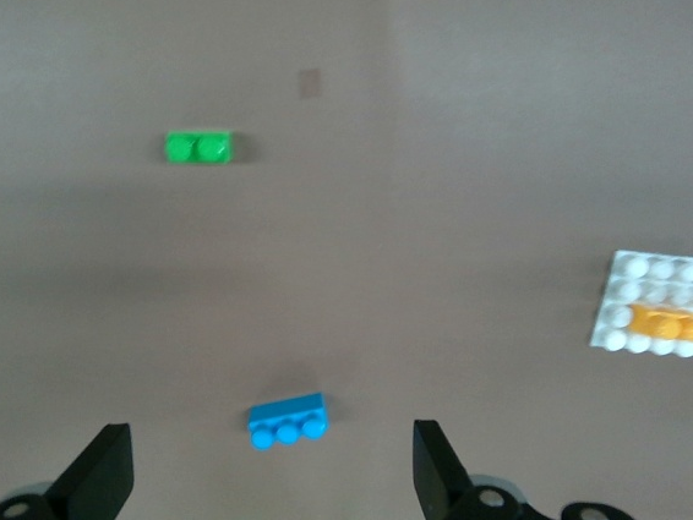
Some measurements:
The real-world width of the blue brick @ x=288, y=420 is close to 0.055 m.
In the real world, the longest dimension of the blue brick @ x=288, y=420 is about 0.098 m.
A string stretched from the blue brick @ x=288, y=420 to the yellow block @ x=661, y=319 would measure 0.452 m.
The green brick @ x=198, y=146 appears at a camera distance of 0.482 m.
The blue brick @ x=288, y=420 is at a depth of 0.578 m.
